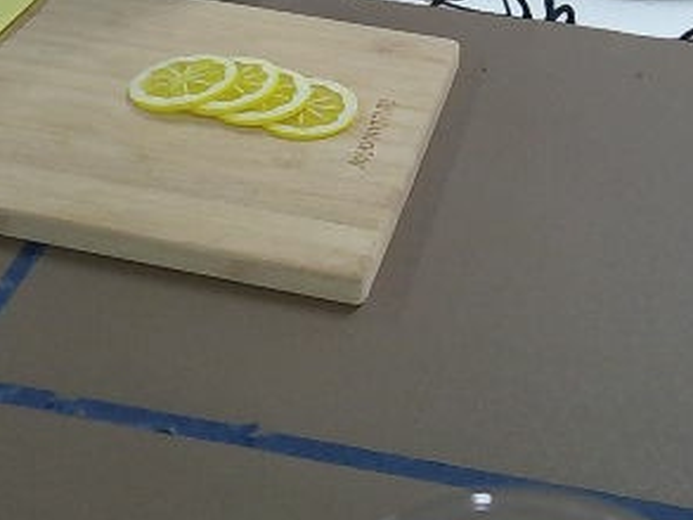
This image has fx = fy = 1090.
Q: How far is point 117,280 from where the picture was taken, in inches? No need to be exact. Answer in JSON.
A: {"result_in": 20}
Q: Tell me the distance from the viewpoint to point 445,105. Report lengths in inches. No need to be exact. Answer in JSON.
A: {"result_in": 25}
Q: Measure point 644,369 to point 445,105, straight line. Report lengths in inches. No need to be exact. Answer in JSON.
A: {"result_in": 9}
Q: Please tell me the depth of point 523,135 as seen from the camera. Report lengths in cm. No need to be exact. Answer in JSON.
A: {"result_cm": 61}
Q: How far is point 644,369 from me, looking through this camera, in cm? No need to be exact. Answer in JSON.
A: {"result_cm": 47}
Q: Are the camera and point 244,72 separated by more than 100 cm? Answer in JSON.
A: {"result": false}
